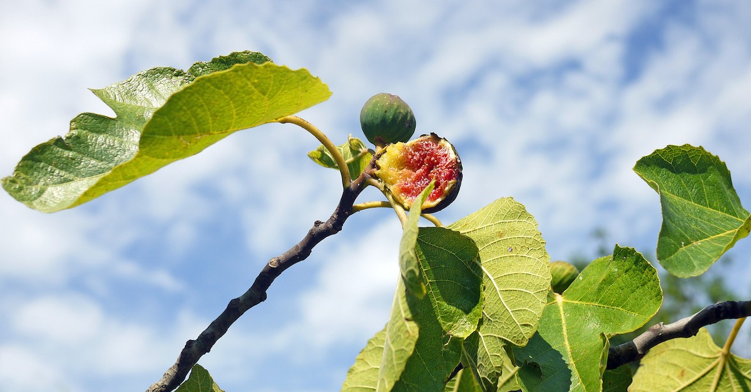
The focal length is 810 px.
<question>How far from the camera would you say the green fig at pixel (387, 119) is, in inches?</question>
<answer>17.8 inches</answer>
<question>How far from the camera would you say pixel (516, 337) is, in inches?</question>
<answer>15.0 inches</answer>
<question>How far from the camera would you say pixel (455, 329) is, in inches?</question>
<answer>14.9 inches</answer>
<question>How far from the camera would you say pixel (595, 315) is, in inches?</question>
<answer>16.2 inches</answer>
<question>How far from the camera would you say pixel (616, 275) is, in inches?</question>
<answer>16.2 inches</answer>
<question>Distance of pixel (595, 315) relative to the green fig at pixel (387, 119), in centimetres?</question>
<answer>15.3 centimetres</answer>
